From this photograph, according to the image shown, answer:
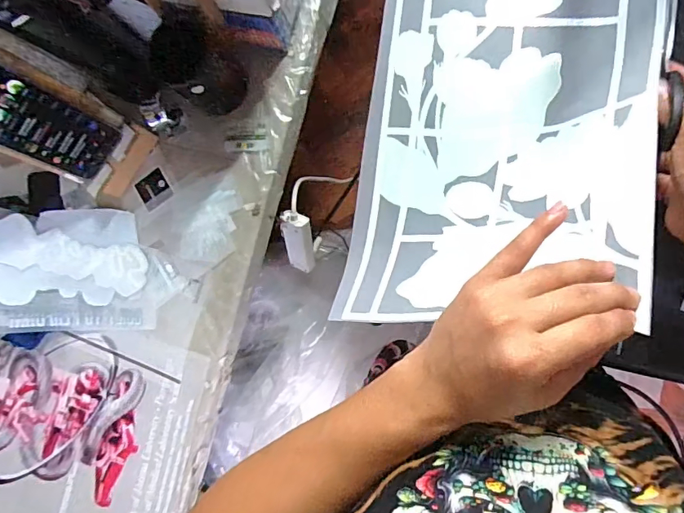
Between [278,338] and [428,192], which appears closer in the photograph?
[428,192]

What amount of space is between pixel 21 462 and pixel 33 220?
1.173 feet

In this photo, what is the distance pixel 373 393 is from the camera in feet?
1.017

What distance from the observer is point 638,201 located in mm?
303

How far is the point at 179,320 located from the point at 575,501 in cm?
52.9

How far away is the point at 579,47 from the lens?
405 millimetres

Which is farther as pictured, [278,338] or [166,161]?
[278,338]

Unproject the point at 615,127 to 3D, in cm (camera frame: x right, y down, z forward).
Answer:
(20.9, -9.8, 34.3)

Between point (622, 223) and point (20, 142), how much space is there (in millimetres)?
610

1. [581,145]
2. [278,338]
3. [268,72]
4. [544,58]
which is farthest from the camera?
[278,338]

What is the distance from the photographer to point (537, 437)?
1.016 ft

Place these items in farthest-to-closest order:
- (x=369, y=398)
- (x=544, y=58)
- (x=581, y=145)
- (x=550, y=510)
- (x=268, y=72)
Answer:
(x=268, y=72) > (x=544, y=58) > (x=581, y=145) > (x=369, y=398) > (x=550, y=510)

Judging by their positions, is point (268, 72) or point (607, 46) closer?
point (607, 46)

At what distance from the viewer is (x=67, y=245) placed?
669 millimetres

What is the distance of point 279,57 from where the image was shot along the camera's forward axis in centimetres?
62.1

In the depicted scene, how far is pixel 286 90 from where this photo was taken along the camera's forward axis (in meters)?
0.624

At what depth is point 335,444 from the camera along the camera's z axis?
0.305 m

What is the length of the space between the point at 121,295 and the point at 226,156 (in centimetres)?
25.1

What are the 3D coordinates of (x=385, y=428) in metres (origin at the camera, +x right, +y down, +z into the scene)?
(0.028, 0.110, 0.288)

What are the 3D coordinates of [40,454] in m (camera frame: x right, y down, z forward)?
(-0.438, 0.291, 0.689)

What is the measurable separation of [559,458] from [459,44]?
364 millimetres

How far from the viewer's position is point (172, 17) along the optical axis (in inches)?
22.20

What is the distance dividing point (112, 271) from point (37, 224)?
0.434 feet
